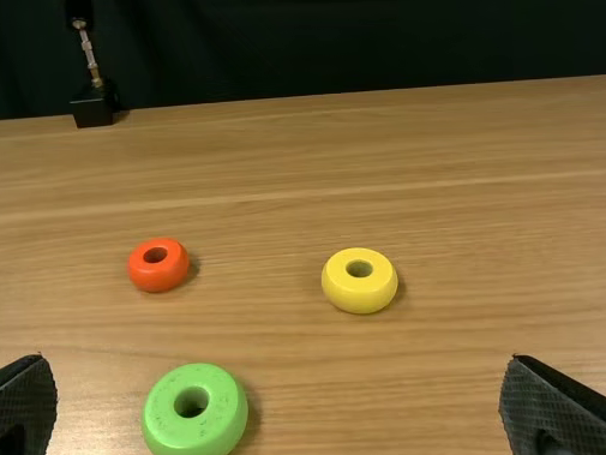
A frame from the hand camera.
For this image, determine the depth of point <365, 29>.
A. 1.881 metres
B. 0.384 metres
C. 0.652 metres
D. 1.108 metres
C
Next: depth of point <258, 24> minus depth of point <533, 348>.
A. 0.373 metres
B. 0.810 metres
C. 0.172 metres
A
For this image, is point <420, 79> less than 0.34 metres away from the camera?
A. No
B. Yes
A
